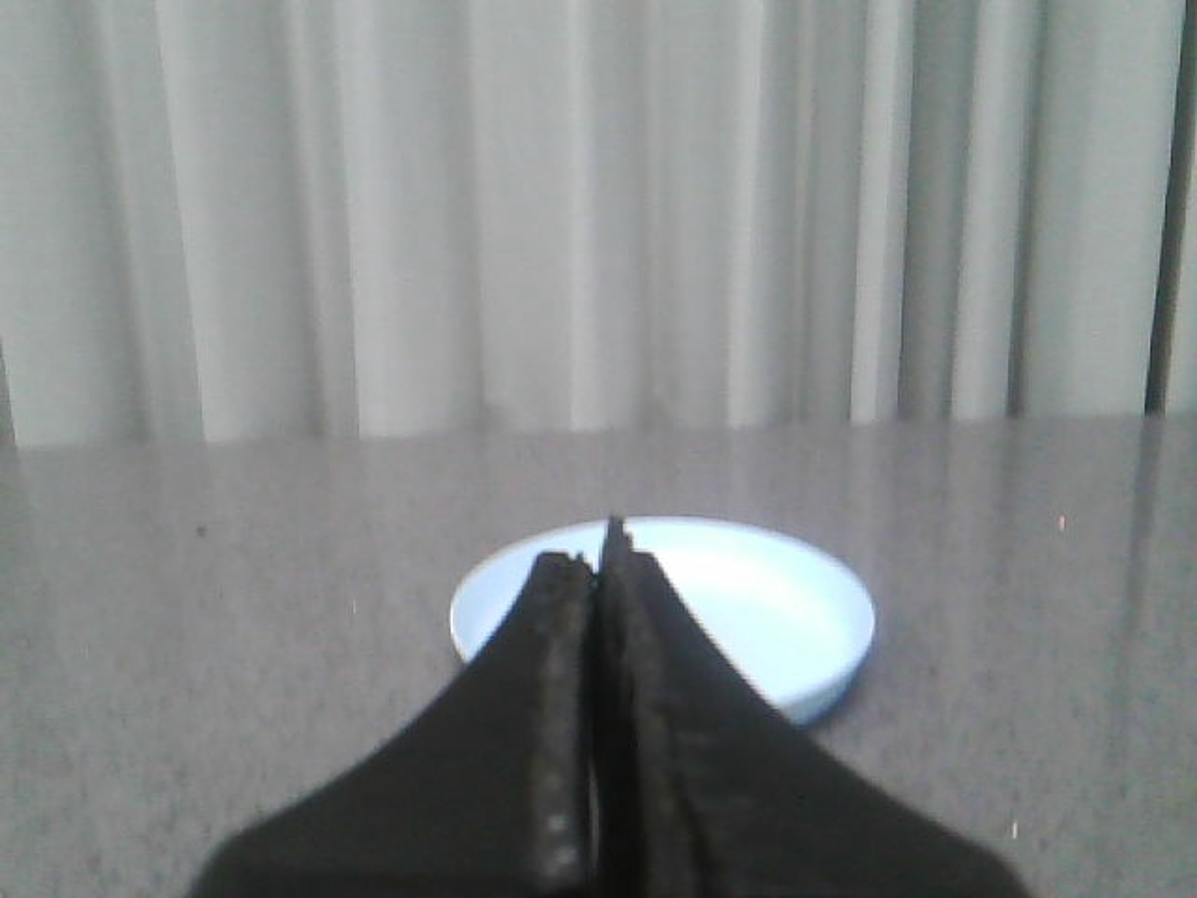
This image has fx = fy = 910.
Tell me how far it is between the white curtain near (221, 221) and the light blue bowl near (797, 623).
549 mm.
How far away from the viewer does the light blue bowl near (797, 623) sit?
419 mm.
